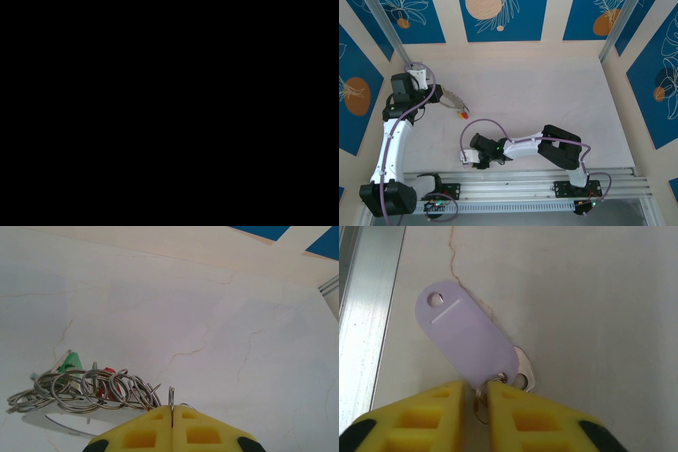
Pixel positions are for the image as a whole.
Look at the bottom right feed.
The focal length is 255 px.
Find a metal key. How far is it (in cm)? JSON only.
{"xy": [527, 372], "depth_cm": 10.1}
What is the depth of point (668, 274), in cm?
11.7
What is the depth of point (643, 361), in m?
0.107
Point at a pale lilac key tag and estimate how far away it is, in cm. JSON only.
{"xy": [464, 334], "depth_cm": 10.2}
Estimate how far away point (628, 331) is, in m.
0.109
